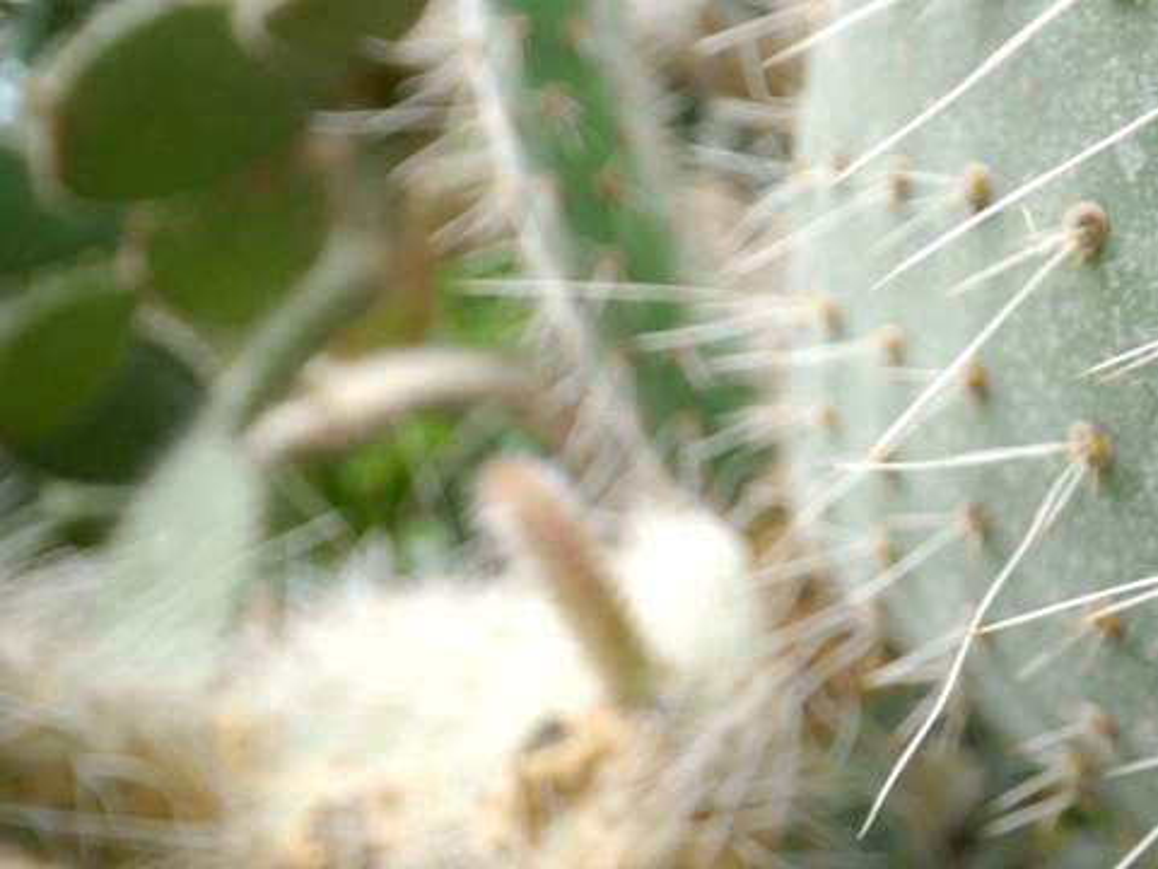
the small green pad at (182, 556) z distance from camera	68.8 centimetres
the point at (215, 621) or the point at (903, 228) in front	the point at (903, 228)
the point at (756, 595)–the point at (903, 228) distance	16.5 centimetres
